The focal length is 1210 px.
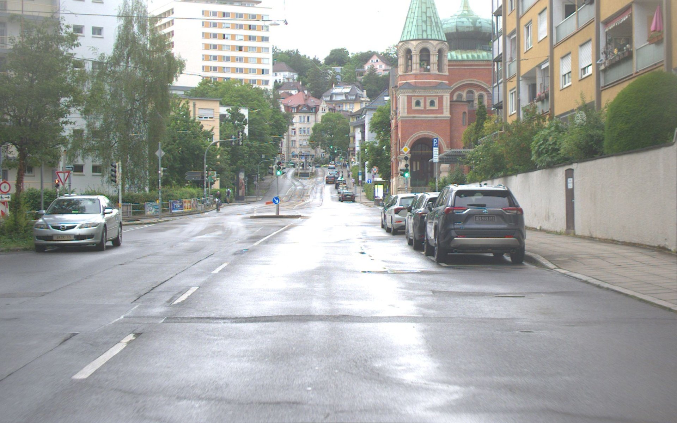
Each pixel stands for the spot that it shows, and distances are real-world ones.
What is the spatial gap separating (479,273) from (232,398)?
15.8 meters

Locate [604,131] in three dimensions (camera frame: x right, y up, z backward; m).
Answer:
(7.37, 2.06, -33.20)

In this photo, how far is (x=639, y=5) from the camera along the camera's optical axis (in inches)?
1631

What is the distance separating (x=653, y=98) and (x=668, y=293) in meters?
13.8

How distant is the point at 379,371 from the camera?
34.7 feet

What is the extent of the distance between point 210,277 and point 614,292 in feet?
22.2

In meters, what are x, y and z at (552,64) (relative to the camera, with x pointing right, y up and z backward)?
(10.54, 6.90, -58.89)

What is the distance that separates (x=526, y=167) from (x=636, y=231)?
13.5 m

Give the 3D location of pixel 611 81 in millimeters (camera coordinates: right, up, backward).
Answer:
(10288, 4658, -45117)

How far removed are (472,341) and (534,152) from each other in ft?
101

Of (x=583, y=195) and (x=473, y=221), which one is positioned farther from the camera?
(x=583, y=195)

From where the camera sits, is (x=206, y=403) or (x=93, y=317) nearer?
(x=206, y=403)

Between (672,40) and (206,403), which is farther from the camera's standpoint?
(672,40)

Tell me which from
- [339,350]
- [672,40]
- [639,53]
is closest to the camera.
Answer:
[339,350]

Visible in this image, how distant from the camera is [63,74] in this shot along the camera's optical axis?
1274 inches

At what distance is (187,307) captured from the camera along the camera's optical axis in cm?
1594

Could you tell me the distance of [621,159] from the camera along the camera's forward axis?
99.5 ft

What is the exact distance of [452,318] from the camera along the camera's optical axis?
48.7 feet

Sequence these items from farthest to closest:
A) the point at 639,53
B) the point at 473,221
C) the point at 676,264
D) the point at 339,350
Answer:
the point at 639,53
the point at 473,221
the point at 676,264
the point at 339,350

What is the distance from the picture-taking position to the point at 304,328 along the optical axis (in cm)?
1346

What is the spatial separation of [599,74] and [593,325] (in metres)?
34.4

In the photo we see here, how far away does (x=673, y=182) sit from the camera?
25.8 m

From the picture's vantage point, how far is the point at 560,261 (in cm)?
2451
